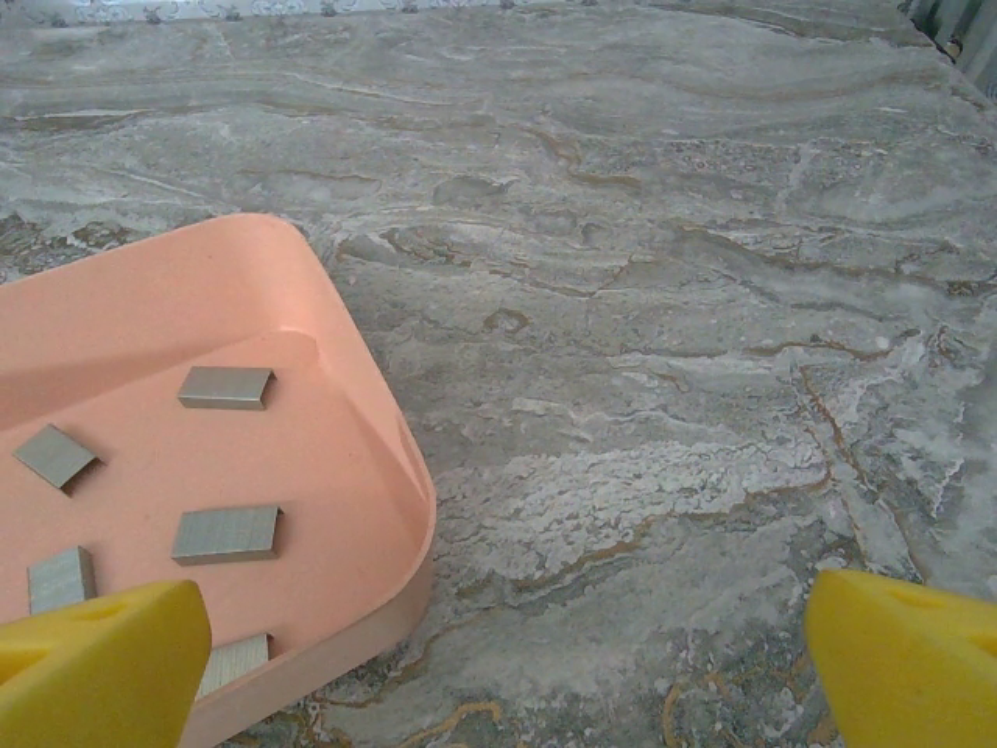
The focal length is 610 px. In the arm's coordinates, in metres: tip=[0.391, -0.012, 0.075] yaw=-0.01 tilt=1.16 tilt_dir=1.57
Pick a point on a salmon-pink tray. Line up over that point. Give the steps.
Salmon-pink tray: pixel (369, 438)
Where the gripper would land: (515, 699)
Error right in the image: about -0.041 m
Error up in the image: about 0.070 m
Image right, in the arm's axes = (cos(yaw), sin(yaw)) = (cos(-0.01), sin(-0.01)) = (1.000, -0.010)
Image up, in the arm's axes = (-sin(yaw), cos(yaw)) = (0.010, 1.000)
Move = error right * image right + error up * image up = -0.041 * (1.000, -0.010) + 0.070 * (0.010, 1.000) = (-0.040, 0.070) m
Target = tip + move = (0.391, -0.012) + (-0.040, 0.070) = (0.351, 0.058) m
Length of the move = sqrt((-0.040)^2 + 0.070^2) = 0.081 m
Lined up before the move (within 0.02 m)? 0.081 >= 0.02, so no
